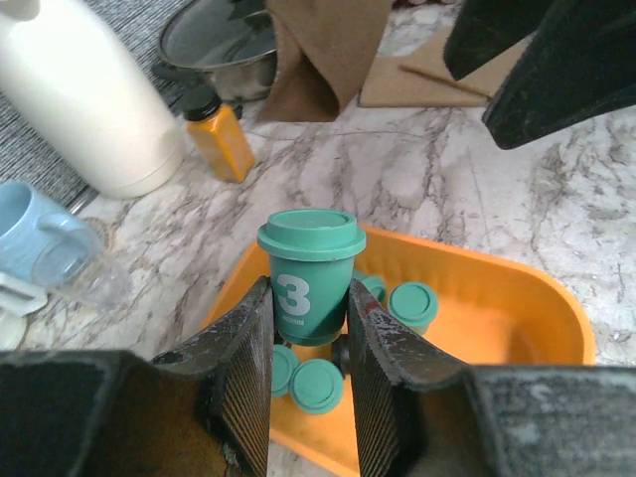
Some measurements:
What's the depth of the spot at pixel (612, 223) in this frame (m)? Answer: I'd estimate 0.332 meters.
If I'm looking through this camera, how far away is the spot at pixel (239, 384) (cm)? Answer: Approximately 8.1 centimeters.
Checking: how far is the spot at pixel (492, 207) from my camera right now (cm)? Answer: Its depth is about 36.8 centimeters.
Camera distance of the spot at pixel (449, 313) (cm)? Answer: 31.4 centimeters or so.
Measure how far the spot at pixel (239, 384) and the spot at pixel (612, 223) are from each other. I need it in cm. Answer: approx 37.2 centimeters
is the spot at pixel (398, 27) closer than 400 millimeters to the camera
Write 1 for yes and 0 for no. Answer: 0
